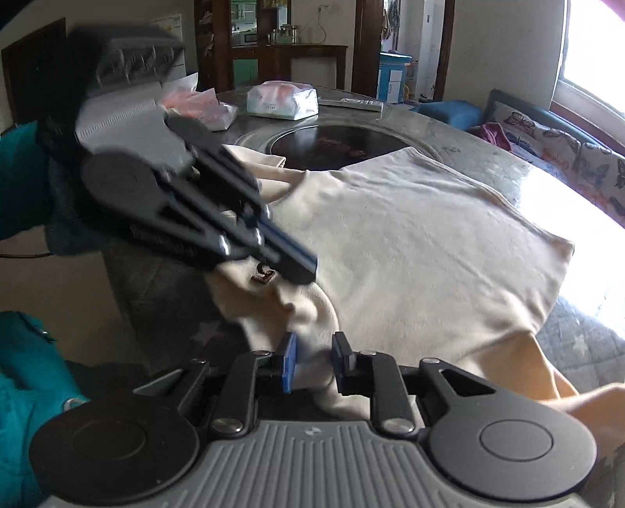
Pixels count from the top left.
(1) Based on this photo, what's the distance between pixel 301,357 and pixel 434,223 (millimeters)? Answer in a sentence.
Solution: My estimate is 205 mm.
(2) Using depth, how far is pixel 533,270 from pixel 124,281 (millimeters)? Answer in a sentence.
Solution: My estimate is 394 mm.
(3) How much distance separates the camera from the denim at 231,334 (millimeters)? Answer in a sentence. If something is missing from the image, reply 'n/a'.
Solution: n/a
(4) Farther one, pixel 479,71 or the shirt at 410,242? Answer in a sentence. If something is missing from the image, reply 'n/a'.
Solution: That's pixel 479,71.
